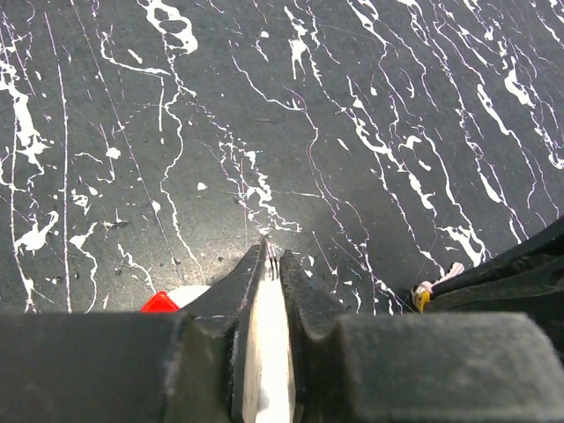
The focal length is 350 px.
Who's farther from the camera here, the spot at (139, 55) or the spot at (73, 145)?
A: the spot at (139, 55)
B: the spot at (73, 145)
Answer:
A
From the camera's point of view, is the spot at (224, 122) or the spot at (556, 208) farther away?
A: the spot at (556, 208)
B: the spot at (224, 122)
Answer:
A
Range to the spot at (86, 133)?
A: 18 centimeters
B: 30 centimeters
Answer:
A
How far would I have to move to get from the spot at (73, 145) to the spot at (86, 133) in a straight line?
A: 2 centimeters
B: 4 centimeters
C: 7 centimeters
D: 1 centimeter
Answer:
D
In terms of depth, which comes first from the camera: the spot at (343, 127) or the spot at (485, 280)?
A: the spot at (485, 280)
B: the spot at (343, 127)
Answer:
A
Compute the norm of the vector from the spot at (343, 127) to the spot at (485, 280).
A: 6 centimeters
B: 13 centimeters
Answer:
B
